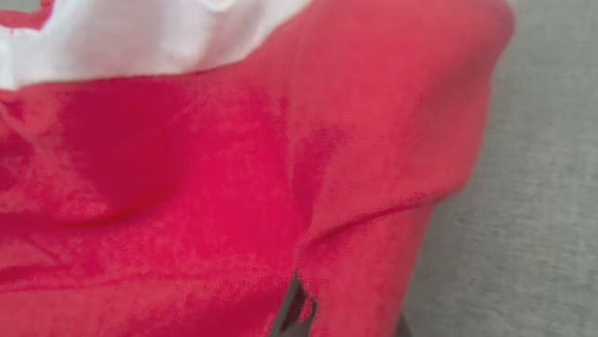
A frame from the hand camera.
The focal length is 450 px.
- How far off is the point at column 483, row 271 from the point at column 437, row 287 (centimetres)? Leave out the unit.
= 1.1
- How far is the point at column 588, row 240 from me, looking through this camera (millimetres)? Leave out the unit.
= 97
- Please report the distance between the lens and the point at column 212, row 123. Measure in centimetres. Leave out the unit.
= 13.8
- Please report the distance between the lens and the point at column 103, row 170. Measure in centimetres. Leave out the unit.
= 14.4
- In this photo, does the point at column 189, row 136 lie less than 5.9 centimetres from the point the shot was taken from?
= No.
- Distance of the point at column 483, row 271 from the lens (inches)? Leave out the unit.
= 4.0
